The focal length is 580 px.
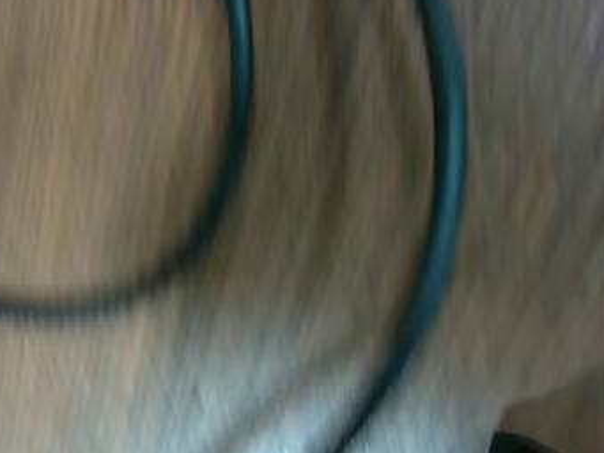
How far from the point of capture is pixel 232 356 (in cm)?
11.9

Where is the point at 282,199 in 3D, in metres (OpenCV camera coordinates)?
(-0.004, -0.005, 0.112)

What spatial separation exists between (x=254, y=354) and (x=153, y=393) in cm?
2.8

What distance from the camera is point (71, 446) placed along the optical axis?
135 mm

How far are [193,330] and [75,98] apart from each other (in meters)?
0.058

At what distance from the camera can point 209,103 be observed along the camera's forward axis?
0.377ft

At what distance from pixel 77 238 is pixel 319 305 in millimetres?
59

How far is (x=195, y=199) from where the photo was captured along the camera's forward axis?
118mm

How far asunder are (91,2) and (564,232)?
10.3 centimetres

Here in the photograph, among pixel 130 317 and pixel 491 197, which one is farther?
pixel 130 317

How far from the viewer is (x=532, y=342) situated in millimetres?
101

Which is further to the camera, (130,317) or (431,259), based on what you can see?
(130,317)

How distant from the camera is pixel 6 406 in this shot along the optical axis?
0.141 m

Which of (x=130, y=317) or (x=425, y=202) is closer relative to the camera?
(x=425, y=202)

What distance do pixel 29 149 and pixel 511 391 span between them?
0.114 m

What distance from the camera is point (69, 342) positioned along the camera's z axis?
0.132m

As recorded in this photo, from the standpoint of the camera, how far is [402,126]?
0.342 ft

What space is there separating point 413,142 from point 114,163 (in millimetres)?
63

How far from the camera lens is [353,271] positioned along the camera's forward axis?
10.9 centimetres

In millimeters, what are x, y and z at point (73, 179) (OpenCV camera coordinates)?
(-53, -11, 127)

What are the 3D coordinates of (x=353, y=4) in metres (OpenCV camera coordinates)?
(0.009, -0.039, 0.105)
